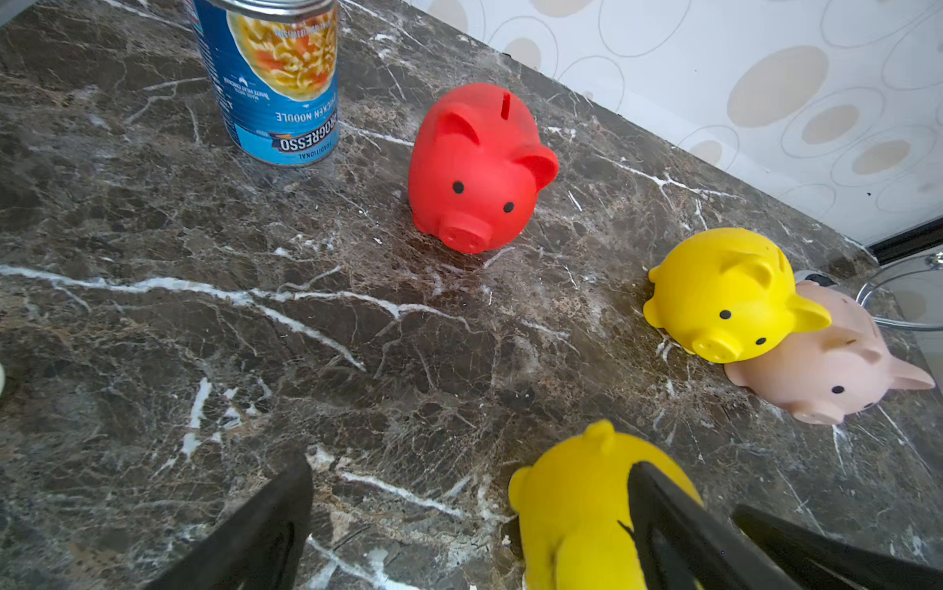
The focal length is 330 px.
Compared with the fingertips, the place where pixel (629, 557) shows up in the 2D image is lower.
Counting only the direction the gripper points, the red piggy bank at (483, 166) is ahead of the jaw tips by 15.8 centimetres.
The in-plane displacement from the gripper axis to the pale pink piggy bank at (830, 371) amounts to 30.1 centimetres right and 8.9 centimetres down.
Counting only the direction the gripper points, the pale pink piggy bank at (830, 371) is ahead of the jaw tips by 15.4 centimetres.
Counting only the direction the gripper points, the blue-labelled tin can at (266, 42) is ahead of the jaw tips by 16.5 centimetres.
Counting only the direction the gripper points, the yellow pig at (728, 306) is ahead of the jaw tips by 16.9 centimetres.
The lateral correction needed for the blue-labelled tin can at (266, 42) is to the left.
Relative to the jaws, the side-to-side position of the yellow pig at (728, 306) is 20.9 centimetres right.
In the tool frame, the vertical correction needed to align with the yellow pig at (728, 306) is 3.9 centimetres down.
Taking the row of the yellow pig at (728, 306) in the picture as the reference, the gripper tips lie below it.
